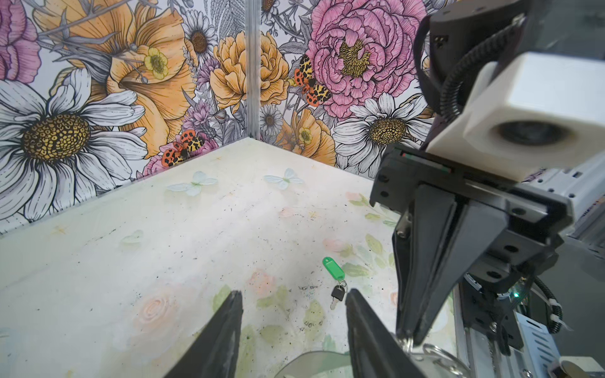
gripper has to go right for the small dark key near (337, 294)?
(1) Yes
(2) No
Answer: 1
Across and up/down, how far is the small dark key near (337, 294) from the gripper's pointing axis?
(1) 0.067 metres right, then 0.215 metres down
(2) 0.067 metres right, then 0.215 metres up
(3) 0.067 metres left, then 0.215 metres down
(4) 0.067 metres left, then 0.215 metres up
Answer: 1
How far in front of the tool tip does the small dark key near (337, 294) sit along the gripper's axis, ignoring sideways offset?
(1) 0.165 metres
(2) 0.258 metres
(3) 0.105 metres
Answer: 1
